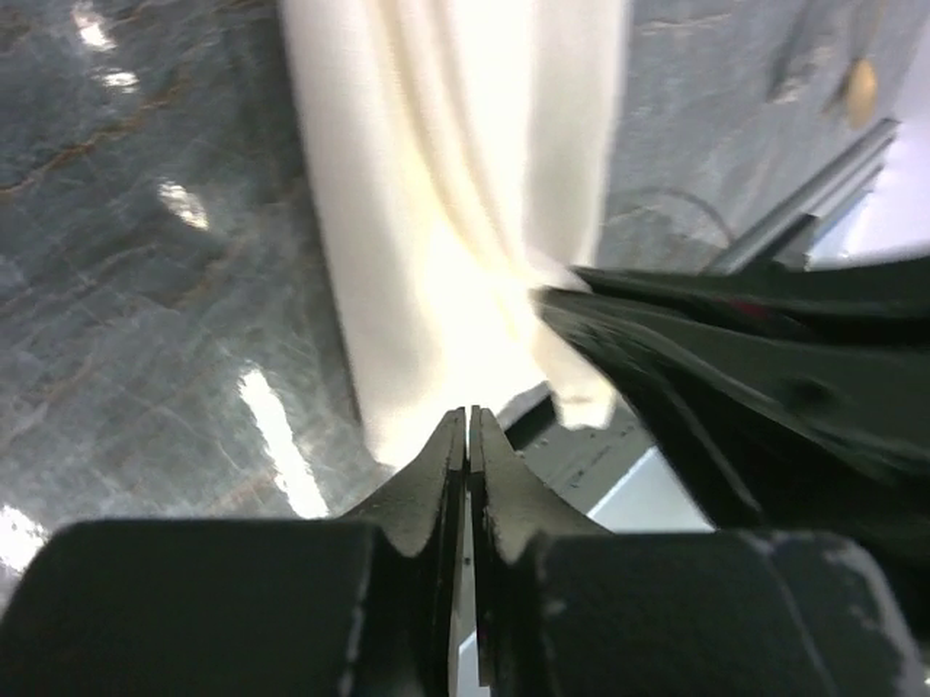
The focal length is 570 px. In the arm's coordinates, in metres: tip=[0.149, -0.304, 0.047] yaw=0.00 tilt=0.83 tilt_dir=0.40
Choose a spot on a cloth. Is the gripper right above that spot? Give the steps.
Cloth: pixel (459, 116)
Going straight down, the gripper lands at: (393, 373)
Offset right in the image ≈ 0.023 m
Offset up in the image ≈ 0.069 m
Image right, in the arm's axes = (cos(yaw), sin(yaw)) = (cos(0.00), sin(0.00)) = (1.000, 0.000)
Image up, in the arm's axes = (-sin(yaw), cos(yaw)) = (0.000, 1.000)
Move = offset right × image right + offset up × image up = 0.023 × (1.000, 0.000) + 0.069 × (0.000, 1.000) = (0.023, 0.069) m
New position = tip + move = (0.149, -0.304) + (0.023, 0.069) = (0.172, -0.235) m
Length of the move = √(0.023² + 0.069²) = 0.073 m
Lined up (within 0.02 m)? 0.073 ≥ 0.02, so no
